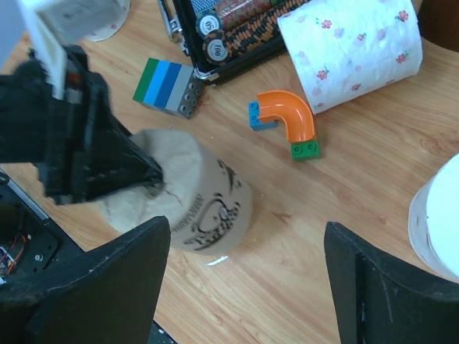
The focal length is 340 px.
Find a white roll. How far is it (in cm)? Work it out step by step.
Pixel: (350, 38)
Edges: (294, 65), (415, 16)
Span in pixels = √((415 - 294)² + (65 - 16)²) = 131 px
Real span ≈ 11.4 cm
Distance = focal length × real span / span in pixels = 340 × 11.4 / 131 = 29.6 cm
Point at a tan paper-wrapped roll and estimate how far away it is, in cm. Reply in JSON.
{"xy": [203, 202], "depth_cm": 29.2}
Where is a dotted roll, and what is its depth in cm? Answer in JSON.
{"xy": [226, 44], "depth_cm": 42.1}
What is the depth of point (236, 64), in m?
0.421
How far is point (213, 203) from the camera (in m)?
0.304
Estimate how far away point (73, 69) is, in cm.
21.5
